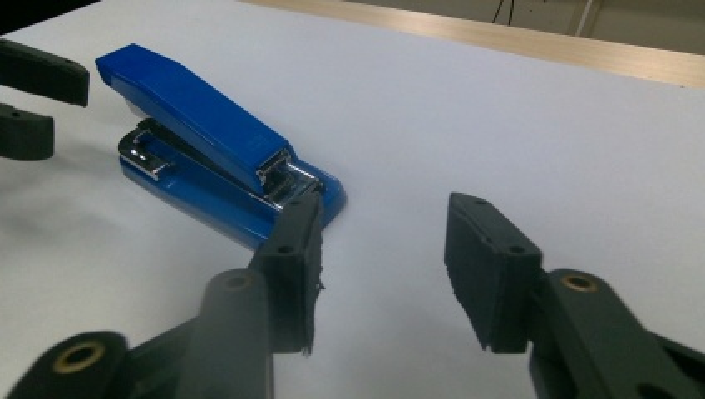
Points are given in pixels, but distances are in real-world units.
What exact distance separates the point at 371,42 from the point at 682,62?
243mm

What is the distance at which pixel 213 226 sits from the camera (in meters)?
0.173

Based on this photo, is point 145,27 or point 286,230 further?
point 145,27

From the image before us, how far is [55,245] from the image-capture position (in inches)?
6.83

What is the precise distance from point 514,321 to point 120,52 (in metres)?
0.208

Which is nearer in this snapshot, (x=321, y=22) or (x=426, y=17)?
(x=321, y=22)

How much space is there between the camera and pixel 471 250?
0.081 m

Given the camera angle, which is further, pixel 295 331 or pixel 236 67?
pixel 236 67

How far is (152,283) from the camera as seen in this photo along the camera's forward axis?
0.505 feet

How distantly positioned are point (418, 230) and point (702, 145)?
0.155m

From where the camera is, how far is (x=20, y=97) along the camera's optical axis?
0.930 ft

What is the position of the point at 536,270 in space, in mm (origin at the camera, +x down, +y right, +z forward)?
(14, 35, 69)

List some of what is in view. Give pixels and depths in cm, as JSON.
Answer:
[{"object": "stapler", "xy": [216, 158], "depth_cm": 15.7}]

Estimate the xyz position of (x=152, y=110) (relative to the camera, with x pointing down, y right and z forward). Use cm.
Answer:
(-4.1, -9.2, 16.6)

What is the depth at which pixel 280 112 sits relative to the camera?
238 millimetres

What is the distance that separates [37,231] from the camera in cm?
18.1

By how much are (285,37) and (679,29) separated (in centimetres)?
127.7

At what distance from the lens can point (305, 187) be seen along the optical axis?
162mm
